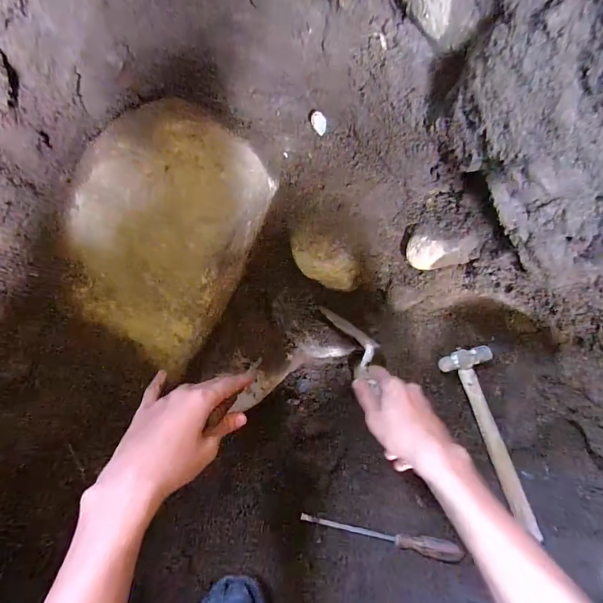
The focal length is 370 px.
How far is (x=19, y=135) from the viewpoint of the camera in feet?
1.339

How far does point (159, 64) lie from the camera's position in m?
0.459

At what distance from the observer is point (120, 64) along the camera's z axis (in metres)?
0.443

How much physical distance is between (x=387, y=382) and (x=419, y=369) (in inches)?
5.27

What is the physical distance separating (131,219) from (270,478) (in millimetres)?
426

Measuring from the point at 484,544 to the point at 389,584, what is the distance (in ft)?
0.912

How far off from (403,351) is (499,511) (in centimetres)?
26.4

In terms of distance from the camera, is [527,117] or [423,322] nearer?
[527,117]

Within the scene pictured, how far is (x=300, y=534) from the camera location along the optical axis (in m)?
0.540

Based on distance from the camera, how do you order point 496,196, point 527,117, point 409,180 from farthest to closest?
point 409,180 → point 496,196 → point 527,117

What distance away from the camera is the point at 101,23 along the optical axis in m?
0.409

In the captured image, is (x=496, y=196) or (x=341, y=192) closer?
(x=496, y=196)

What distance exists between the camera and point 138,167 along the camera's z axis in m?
0.402

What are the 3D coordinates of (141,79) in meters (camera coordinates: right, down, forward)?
(-0.200, -0.278, 0.463)

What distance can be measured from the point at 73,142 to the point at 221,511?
54.6cm

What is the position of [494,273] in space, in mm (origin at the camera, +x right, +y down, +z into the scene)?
(246, -36, 470)

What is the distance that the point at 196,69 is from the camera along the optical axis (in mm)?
476

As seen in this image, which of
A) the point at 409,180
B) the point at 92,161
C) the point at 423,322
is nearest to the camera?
the point at 92,161

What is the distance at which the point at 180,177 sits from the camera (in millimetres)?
397

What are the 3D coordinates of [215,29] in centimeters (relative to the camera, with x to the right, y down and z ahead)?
(-10.5, -33.0, 44.9)

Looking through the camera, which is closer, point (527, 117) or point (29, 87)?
point (527, 117)

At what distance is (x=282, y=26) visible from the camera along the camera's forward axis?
0.449 m

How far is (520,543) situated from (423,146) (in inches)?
16.79
